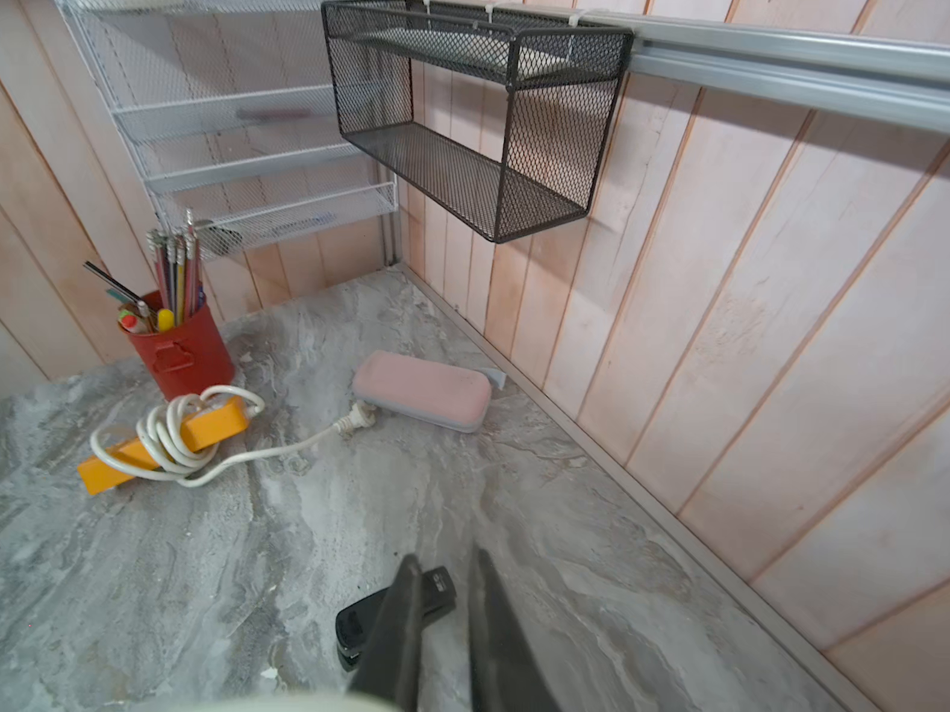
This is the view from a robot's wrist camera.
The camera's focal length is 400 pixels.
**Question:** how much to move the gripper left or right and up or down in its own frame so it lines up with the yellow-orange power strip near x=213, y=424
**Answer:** left by 25.6 centimetres / down by 17.7 centimetres

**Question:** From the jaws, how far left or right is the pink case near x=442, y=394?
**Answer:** left by 1.2 centimetres

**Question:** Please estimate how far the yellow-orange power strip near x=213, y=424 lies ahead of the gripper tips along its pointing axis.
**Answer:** roughly 28.9 centimetres

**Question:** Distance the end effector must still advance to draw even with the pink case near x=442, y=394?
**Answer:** roughly 35.7 centimetres

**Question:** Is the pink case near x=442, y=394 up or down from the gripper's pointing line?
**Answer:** down

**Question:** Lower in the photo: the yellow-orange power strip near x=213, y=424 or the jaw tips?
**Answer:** the jaw tips

